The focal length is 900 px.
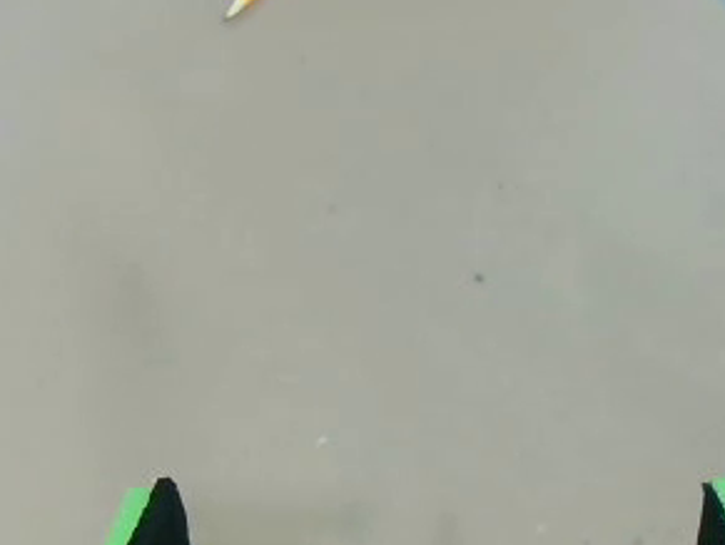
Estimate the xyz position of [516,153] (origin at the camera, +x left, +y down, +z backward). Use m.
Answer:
(-0.082, -0.064, -0.475)

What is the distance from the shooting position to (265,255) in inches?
17.47

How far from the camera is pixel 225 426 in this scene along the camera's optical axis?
0.416 meters

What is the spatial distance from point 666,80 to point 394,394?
0.810ft

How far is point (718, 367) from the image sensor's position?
0.448 meters

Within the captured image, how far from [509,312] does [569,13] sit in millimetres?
190

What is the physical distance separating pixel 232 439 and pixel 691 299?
0.813 feet

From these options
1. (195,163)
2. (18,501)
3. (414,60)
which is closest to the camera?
(18,501)

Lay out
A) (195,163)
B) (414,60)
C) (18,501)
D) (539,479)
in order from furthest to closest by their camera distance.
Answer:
1. (414,60)
2. (195,163)
3. (539,479)
4. (18,501)

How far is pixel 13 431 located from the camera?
1.329 feet

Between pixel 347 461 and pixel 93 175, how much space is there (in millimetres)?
192

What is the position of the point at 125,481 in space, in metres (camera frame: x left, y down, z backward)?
(0.111, 0.097, -0.404)

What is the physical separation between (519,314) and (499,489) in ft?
0.289

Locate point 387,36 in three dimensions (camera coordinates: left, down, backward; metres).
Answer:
(-0.012, -0.131, -0.489)

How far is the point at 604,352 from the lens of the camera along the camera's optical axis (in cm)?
44.5

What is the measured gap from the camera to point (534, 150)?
0.476m

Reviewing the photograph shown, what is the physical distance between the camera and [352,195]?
1.503 ft

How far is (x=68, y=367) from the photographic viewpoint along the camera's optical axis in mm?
417

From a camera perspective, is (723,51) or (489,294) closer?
(489,294)

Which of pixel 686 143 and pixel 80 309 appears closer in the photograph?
pixel 80 309

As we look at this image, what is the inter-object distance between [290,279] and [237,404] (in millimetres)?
66

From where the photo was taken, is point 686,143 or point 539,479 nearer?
point 539,479

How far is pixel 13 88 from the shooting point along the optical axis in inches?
18.04
